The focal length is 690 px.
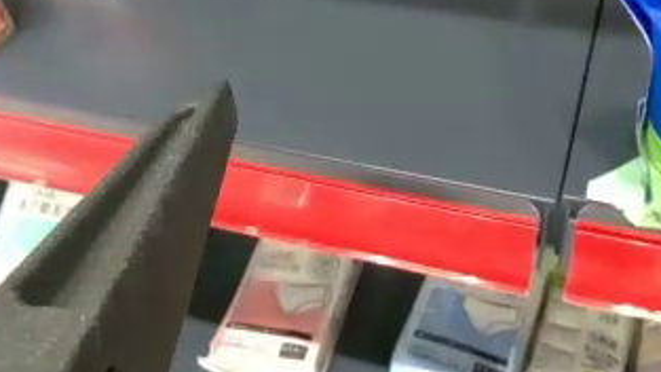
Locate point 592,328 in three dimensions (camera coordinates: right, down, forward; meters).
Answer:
(0.250, 0.137, 0.652)

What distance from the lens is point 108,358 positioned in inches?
3.51

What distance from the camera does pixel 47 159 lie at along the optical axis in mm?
397

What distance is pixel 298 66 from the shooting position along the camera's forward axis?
0.39 meters

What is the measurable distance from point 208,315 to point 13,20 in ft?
1.35

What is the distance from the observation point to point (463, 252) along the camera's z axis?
315 millimetres

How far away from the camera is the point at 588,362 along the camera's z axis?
0.63 metres

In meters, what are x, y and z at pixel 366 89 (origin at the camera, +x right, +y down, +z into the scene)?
(0.020, -0.051, 0.371)

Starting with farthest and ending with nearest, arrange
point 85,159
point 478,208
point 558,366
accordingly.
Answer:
point 558,366 → point 85,159 → point 478,208

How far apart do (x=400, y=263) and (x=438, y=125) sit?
7.1cm

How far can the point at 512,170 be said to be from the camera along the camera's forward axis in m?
0.32

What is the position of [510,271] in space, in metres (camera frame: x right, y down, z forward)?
(0.081, 0.038, 0.309)

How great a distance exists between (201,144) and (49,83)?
325 mm

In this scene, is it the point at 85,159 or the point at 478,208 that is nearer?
the point at 478,208

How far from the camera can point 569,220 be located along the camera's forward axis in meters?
0.29

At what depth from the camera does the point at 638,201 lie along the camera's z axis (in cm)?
28.3

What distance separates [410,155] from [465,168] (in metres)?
0.03

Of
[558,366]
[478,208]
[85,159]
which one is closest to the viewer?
[478,208]

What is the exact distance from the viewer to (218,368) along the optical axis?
0.72 metres

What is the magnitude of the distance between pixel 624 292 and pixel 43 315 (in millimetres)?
251

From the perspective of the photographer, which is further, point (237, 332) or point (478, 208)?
point (237, 332)

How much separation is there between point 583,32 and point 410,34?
0.10 m

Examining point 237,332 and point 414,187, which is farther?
point 237,332
